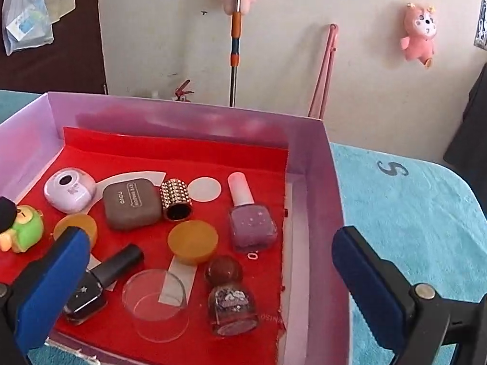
Prompt: Tell me how far into the scene the white compact located at [68, 190] sits, measured from the camera. Reply in plain English.
Response: The white compact located at [68, 190] sits about 23.8cm away.

Prompt: How much is the width of the brown eyeshadow case located at [132, 203]? Reply in plain English.
Response: That'd be about 4.8cm.

